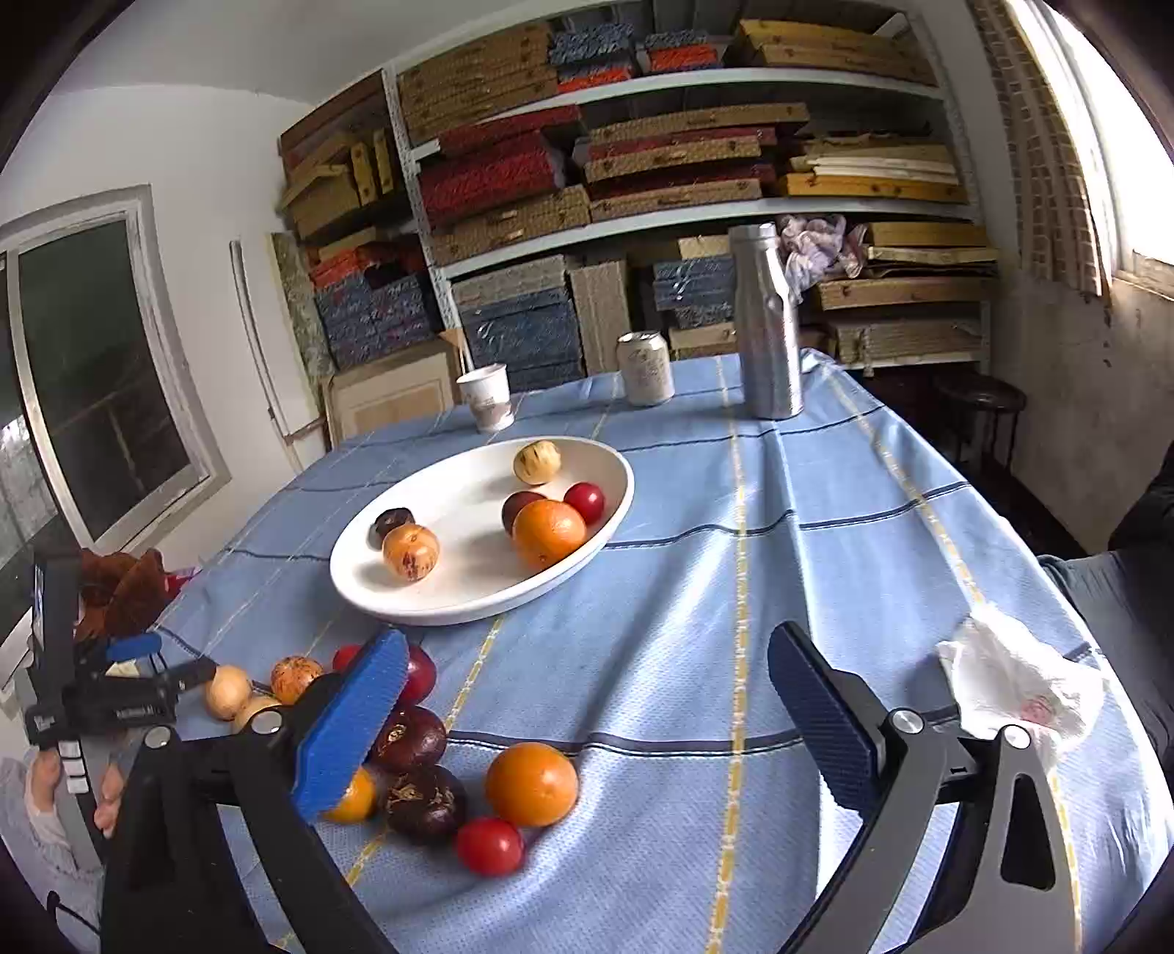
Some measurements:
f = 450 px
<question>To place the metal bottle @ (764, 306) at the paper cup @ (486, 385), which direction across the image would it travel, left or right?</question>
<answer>left</answer>
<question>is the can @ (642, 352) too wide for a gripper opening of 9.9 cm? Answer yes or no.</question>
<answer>no</answer>
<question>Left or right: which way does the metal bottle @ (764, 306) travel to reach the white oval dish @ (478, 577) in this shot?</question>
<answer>left</answer>
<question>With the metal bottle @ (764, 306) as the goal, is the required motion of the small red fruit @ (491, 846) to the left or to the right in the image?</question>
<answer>right</answer>
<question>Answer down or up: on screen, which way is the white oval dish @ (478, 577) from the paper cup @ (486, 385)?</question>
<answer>down</answer>
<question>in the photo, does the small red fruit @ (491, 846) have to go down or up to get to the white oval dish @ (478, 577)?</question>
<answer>up</answer>
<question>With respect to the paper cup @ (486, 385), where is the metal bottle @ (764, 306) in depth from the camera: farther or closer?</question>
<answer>closer</answer>
